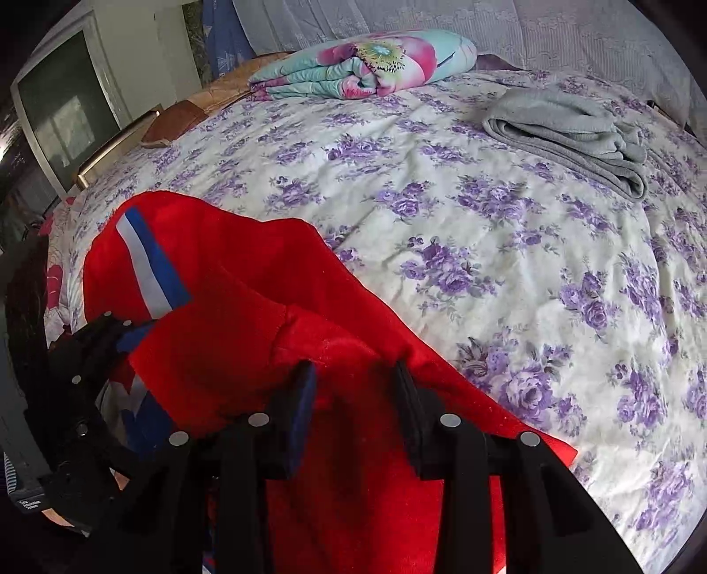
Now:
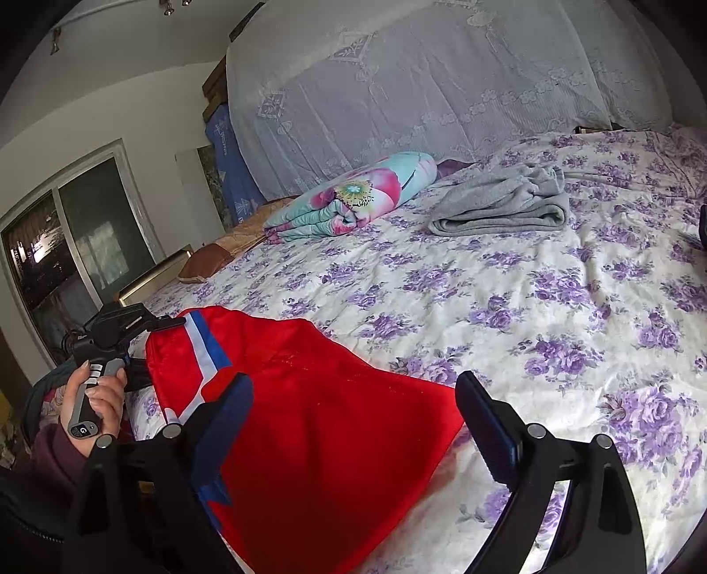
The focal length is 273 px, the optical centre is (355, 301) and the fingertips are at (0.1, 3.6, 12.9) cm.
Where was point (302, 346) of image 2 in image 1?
[304, 275]
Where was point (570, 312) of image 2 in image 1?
[651, 334]
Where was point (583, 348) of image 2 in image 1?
[659, 395]
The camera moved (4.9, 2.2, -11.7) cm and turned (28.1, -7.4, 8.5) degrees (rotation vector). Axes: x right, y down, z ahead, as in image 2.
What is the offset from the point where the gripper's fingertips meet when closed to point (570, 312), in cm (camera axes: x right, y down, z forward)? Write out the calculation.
Same point in image 1: (651, 334)
Lens distortion: too large to triangulate
Estimated depth ≈ 17.5 cm
Right of the camera ≈ 17.9 cm
Down from the camera ≈ 0.9 cm
Offset = (right, down, depth) − fingertips = (17.9, 0.9, 17.5) − (0.1, 3.6, 12.9) = (17.8, -2.7, 4.6) cm
Between the fingers? no
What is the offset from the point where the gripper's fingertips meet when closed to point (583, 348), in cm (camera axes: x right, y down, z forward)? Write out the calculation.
Same point in image 1: (659, 395)
Lens distortion: too large to triangulate
Estimated depth ≈ 14.0 cm
Right of the camera ≈ 16.0 cm
Down from the camera ≈ 3.3 cm
Offset = (right, down, depth) − fingertips = (16.0, 3.3, 14.0) − (0.1, 3.6, 12.9) = (15.9, -0.3, 1.1) cm
Between the fingers? no
